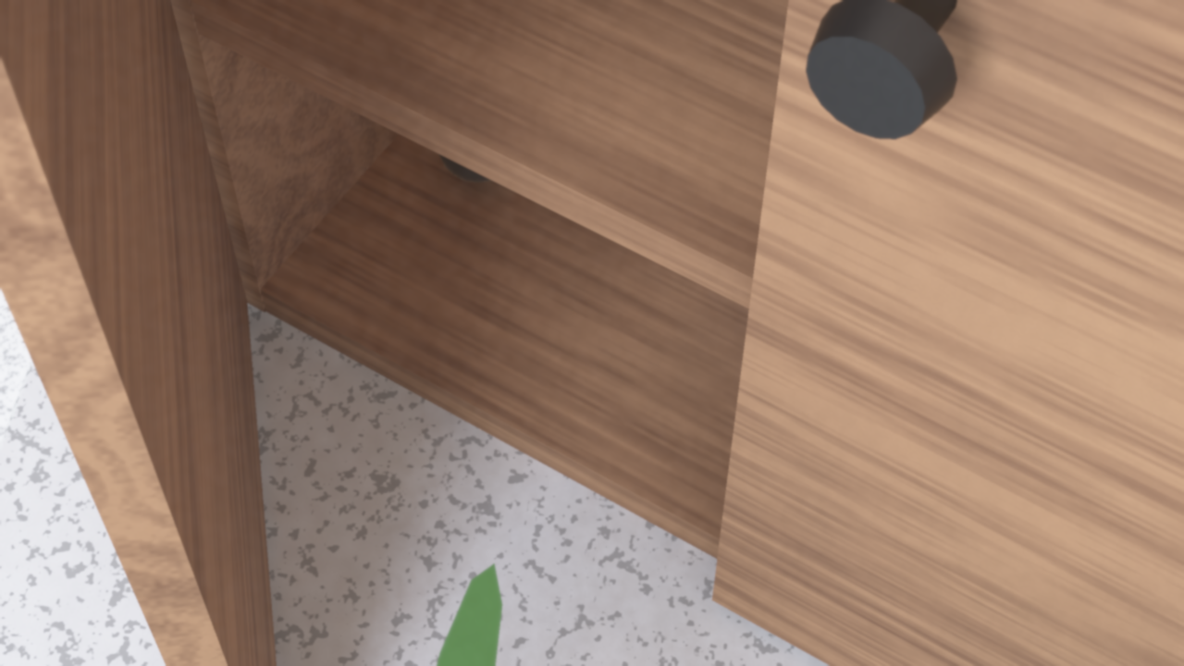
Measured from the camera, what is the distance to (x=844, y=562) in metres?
0.533

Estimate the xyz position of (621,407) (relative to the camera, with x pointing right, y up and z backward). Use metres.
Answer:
(0.010, -0.025, -0.627)

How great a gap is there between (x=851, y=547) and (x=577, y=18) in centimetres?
16.7

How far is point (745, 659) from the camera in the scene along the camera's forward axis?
0.591 m

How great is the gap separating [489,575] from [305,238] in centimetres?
35.6

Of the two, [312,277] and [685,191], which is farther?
[312,277]

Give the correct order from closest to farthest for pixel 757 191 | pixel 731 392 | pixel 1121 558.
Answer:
1. pixel 1121 558
2. pixel 757 191
3. pixel 731 392

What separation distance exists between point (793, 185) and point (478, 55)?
0.138 meters

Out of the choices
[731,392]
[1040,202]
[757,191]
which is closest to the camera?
[1040,202]

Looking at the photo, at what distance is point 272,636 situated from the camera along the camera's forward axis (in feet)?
1.917

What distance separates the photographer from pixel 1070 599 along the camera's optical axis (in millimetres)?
481

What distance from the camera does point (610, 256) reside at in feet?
2.171

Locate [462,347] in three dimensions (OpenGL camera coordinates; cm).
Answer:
(-4.4, -0.5, -64.0)

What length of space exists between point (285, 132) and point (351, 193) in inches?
2.45

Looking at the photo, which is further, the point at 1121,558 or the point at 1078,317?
the point at 1121,558

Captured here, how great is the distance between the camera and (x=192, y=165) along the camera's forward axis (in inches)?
21.19

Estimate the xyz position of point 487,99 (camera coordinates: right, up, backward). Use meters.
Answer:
(-0.029, 0.064, -0.516)

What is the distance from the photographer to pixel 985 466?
45.8 cm

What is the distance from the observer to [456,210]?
2.208 feet

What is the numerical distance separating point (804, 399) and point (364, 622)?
7.36 inches

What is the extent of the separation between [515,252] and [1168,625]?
279mm

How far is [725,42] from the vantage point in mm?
528
